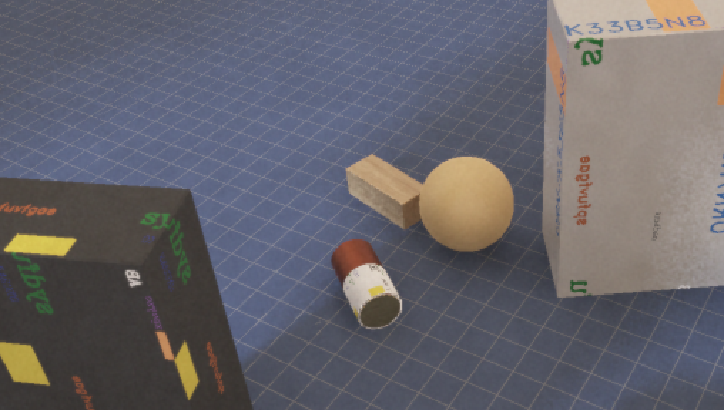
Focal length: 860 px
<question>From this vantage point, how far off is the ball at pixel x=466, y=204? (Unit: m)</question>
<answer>Roughly 0.483 meters.</answer>
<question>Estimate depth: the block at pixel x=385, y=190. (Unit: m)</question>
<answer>Estimated at 0.543 meters.</answer>
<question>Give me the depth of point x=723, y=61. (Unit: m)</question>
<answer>Close to 0.385 meters.</answer>
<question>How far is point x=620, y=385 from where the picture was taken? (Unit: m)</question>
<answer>Estimated at 0.429 meters.</answer>
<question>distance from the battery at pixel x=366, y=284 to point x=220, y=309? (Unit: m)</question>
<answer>Roughly 0.150 meters in a straight line.</answer>
